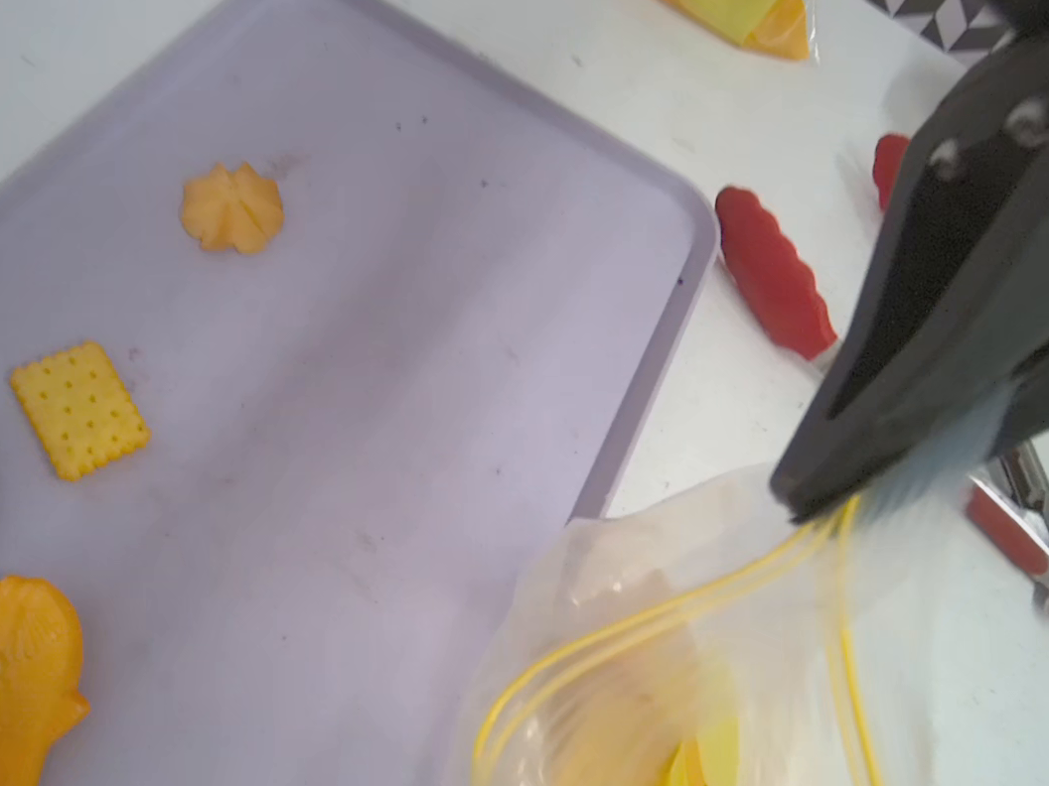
Measuring x from the photo's centre, increasing to the left, is the yellow dotted square's horizontal error negative or positive? positive
After spinning the image a half circle, would the orange fish lie left or right of centre? right
To move the pale ridged round toward the frame edge it is already nearest, should the wrist yaw left or right? right
Swinging the camera to the right, is the yellow dotted square lost from view earlier or later than the middle of the current shot? earlier
Tapping the pale ridged round on its left edge sends it which way, away from the centre or toward the centre of the image? toward the centre
